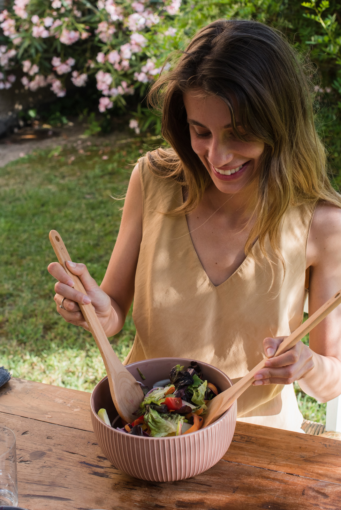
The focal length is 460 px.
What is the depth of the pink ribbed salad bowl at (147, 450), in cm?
77.1
